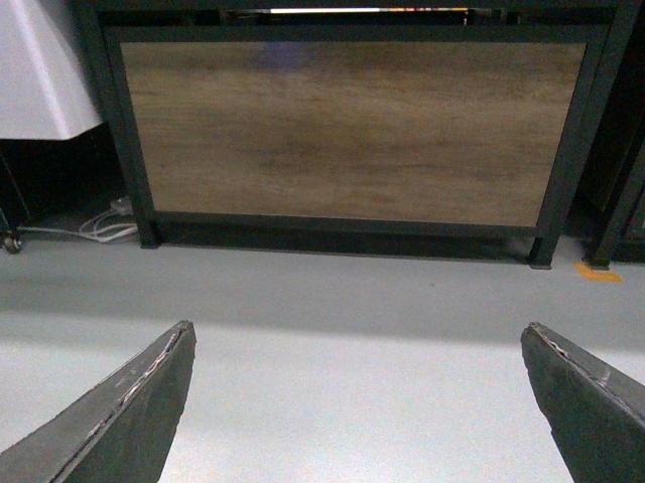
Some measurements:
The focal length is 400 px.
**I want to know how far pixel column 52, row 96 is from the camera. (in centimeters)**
It's about 84.7 cm away.

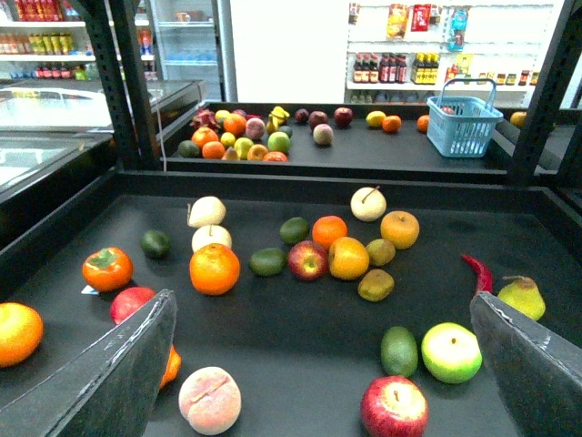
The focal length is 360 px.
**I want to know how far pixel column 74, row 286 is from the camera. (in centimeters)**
It's about 73.3 cm away.

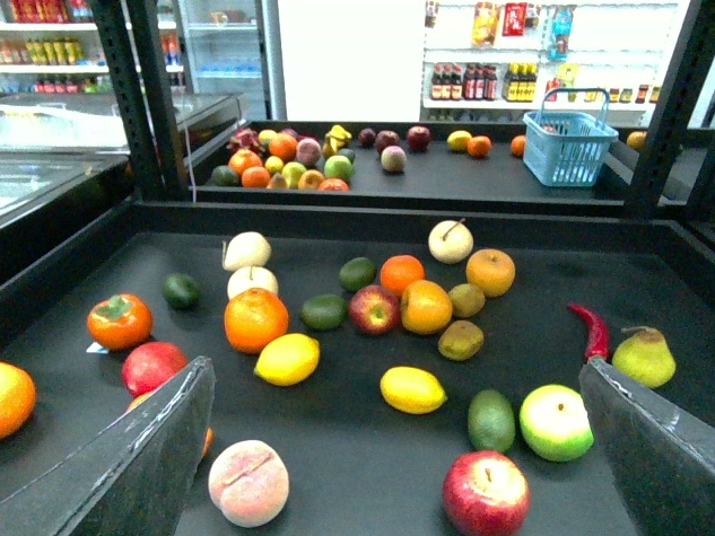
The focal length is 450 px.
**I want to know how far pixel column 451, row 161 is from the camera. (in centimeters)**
It's about 155.0 cm away.

